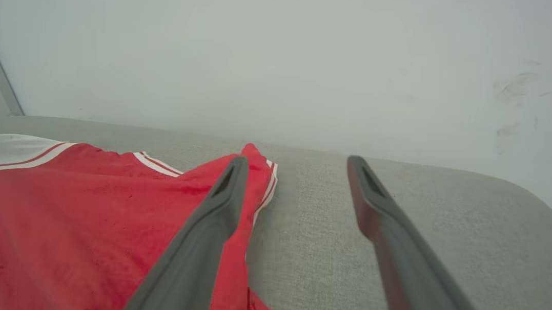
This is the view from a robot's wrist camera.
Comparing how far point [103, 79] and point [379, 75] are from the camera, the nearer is point [379, 75].
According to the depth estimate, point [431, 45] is 45.0 cm from the camera.
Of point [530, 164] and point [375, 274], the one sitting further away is point [530, 164].
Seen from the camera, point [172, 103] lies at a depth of 67.5 cm.
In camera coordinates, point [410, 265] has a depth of 6.1 cm.
